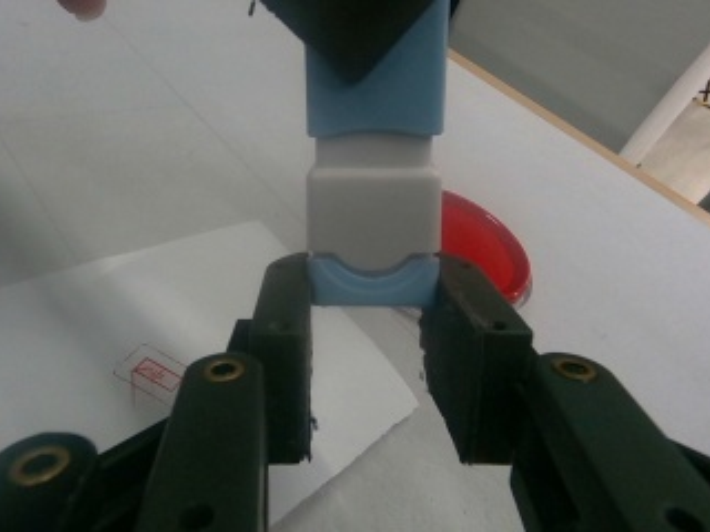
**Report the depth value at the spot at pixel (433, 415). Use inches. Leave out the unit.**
6.4

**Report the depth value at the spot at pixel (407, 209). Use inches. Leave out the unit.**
3.3

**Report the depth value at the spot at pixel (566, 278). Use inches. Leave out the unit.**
9.9

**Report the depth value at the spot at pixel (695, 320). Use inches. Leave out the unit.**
10.4

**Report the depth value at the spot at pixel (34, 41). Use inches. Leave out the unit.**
9.7

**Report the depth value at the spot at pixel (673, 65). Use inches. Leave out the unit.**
56.7

